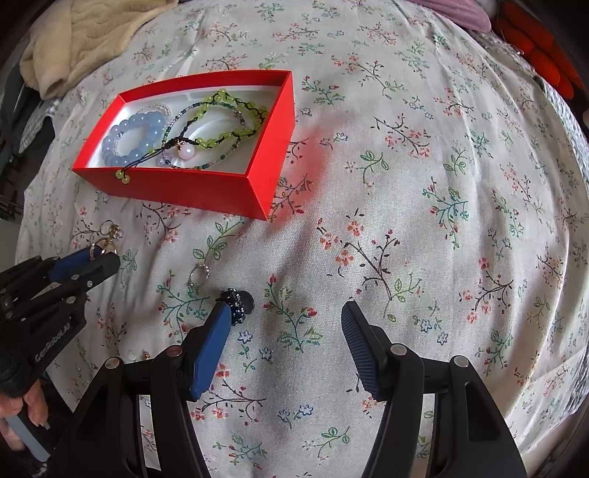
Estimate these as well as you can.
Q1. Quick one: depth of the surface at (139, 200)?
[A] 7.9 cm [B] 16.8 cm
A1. B

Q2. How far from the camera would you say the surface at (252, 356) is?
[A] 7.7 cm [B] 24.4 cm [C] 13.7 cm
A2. C

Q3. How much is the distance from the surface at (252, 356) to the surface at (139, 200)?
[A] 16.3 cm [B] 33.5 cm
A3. A

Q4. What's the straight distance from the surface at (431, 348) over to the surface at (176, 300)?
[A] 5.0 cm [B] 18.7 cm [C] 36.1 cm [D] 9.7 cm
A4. B

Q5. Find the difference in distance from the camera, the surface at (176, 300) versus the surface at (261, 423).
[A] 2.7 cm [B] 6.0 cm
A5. A

